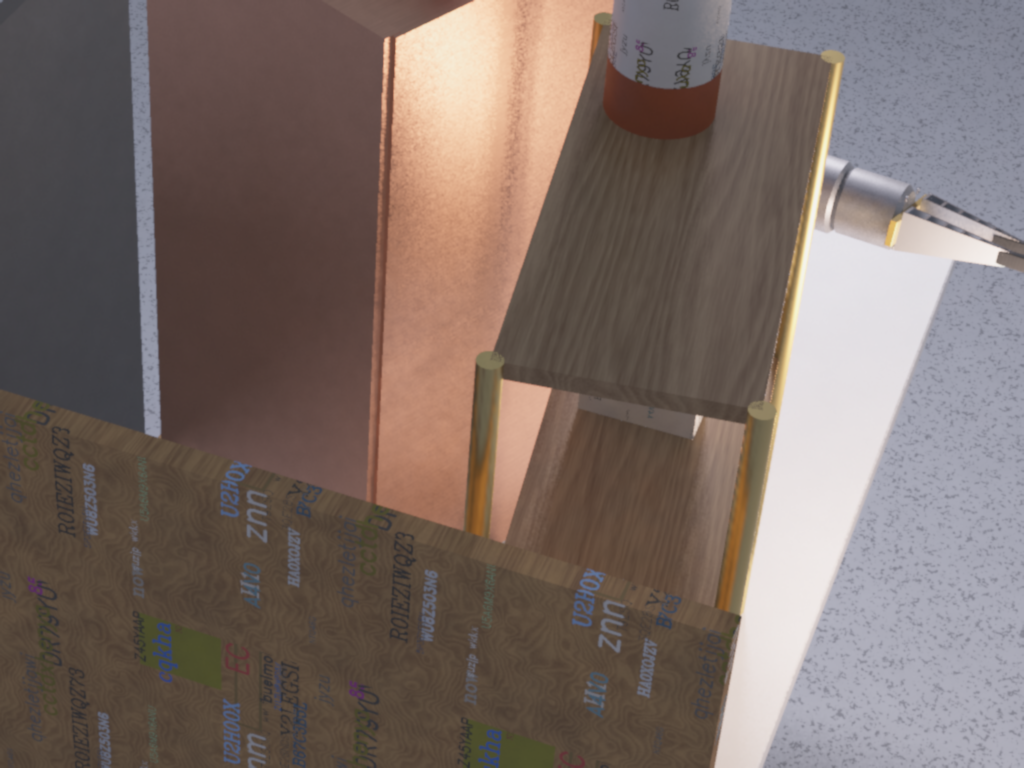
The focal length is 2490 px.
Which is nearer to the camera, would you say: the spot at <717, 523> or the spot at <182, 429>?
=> spot at <717, 523>
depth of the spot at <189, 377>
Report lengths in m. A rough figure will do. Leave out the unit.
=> 2.0
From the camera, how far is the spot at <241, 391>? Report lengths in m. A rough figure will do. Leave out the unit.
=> 2.0
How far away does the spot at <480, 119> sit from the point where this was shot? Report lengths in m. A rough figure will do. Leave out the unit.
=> 1.8
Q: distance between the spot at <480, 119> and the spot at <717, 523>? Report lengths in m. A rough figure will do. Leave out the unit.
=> 0.3
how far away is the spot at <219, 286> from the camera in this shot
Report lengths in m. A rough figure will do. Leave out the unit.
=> 2.0
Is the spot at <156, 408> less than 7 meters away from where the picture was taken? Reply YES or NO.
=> YES
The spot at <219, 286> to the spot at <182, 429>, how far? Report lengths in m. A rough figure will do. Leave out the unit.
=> 0.2
